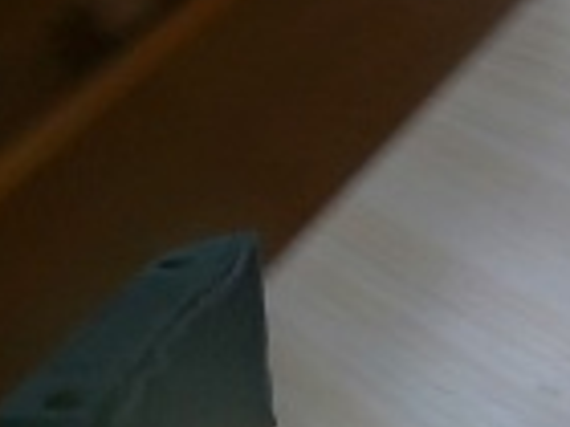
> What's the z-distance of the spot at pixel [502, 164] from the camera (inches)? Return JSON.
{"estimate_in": 6.3}
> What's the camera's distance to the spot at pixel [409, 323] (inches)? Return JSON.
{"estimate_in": 5.8}
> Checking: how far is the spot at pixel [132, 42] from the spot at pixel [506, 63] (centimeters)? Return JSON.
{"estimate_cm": 8.0}
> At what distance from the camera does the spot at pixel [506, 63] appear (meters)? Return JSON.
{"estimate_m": 0.173}
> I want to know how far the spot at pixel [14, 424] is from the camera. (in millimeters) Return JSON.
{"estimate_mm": 67}
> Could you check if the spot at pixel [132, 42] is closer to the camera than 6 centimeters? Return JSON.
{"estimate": false}
